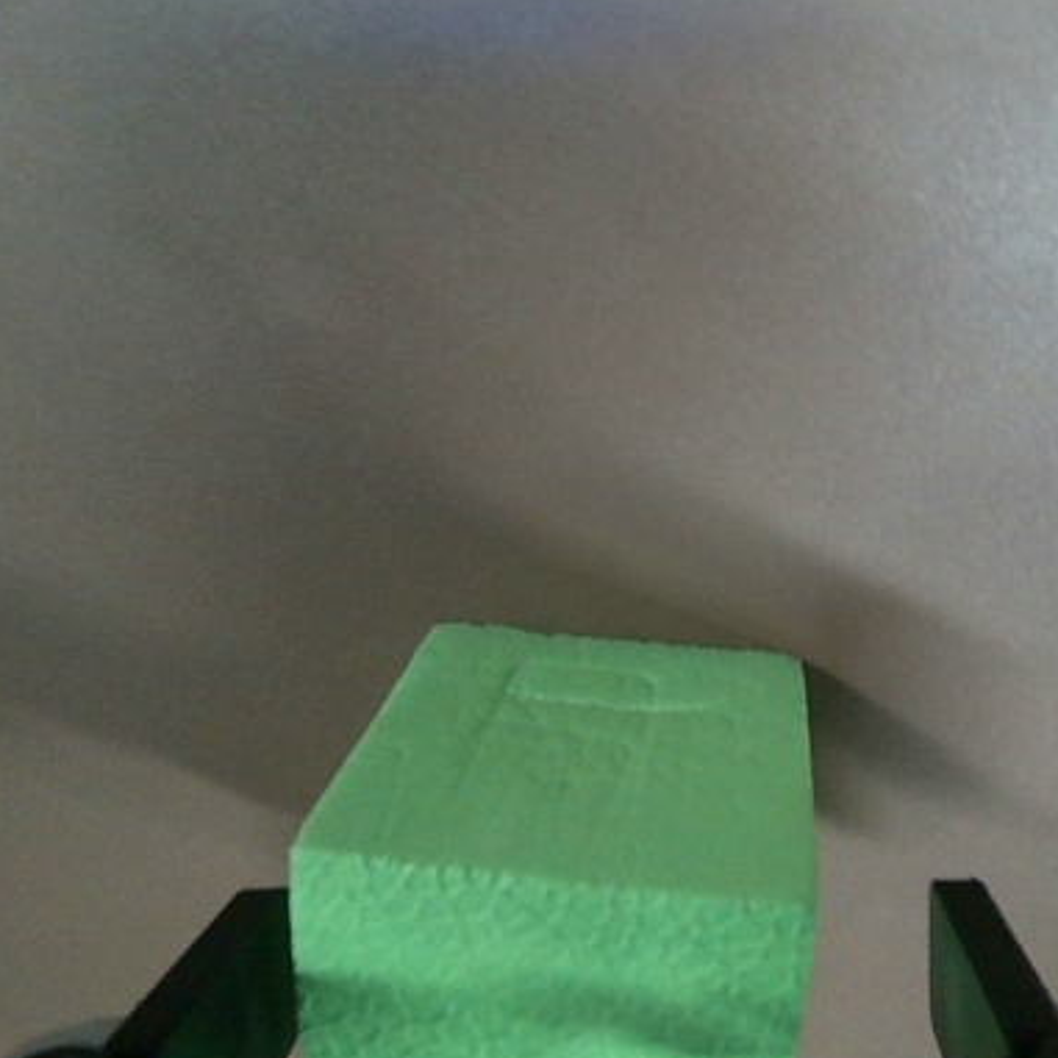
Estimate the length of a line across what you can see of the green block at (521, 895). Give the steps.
Real size ~ 5.8 cm
Opposite edges: (292, 895), (812, 895)
Size in pixels = 812 - 292 = 520 px
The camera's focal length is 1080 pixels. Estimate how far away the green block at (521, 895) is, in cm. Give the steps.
Depth = focal length * real size / size in pixels = 1080 * 5.8 / 520 = 12.0 cm
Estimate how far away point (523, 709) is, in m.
0.150
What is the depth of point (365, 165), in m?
0.151
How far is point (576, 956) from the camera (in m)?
0.119
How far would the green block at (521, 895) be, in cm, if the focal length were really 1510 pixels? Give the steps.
Depth = focal length * real size / size in pixels = 1510 * 5.8 / 520 = 16.8 cm
